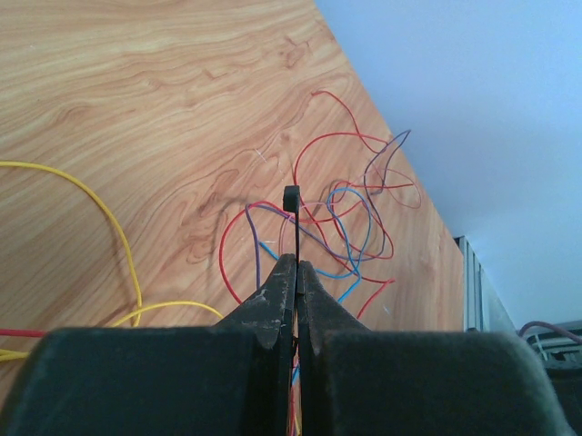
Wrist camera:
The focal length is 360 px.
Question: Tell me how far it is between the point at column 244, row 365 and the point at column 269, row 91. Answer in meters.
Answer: Roughly 0.311 meters.

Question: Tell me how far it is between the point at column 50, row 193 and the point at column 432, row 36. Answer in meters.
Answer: Roughly 0.540 meters.

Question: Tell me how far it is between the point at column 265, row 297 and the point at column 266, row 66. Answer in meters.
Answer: Roughly 0.286 meters.

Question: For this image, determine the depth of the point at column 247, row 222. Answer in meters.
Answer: Estimated at 0.242 meters.

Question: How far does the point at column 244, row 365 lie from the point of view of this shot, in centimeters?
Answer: 3.8 centimeters from the camera.

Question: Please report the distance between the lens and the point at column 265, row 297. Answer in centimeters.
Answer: Roughly 9.8 centimeters from the viewpoint.

